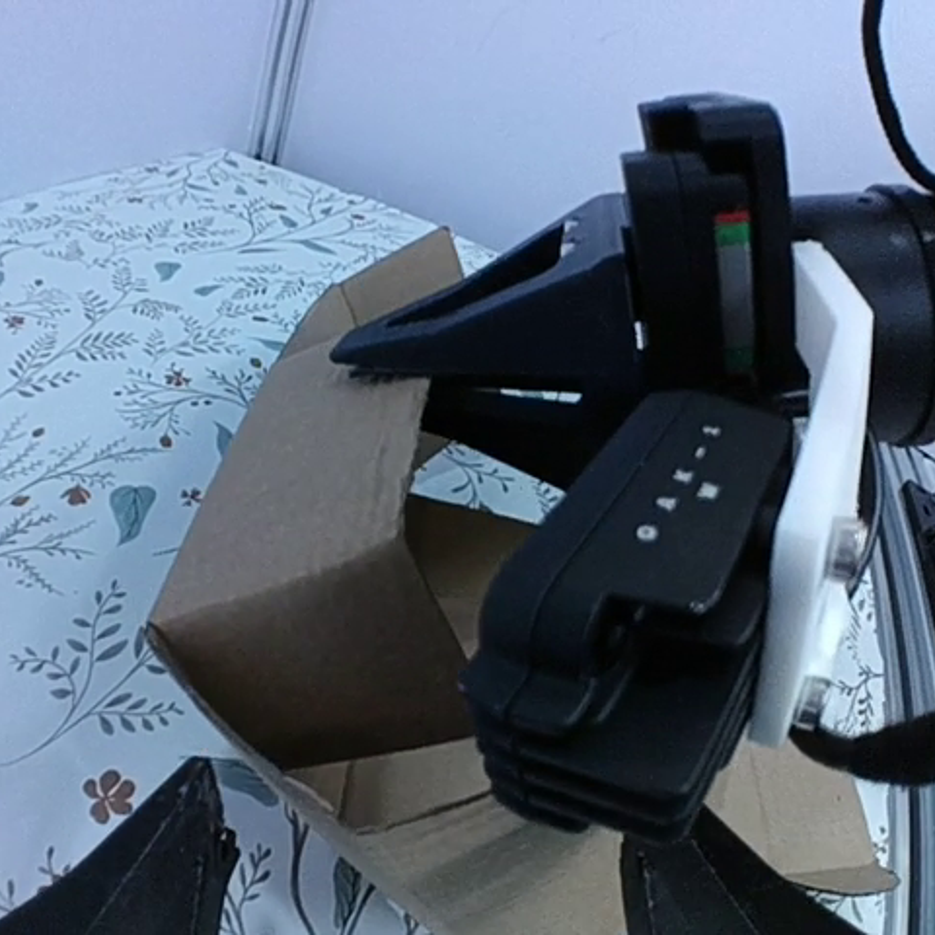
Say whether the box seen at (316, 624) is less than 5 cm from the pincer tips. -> yes
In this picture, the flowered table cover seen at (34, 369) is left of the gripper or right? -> left
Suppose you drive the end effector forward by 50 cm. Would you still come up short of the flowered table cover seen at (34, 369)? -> no
